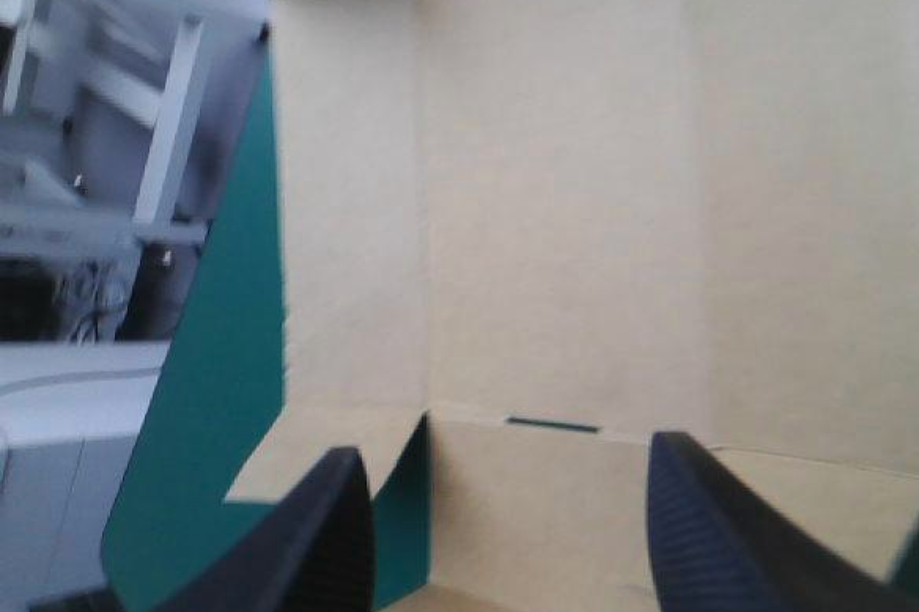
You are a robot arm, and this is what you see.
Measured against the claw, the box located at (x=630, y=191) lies right.
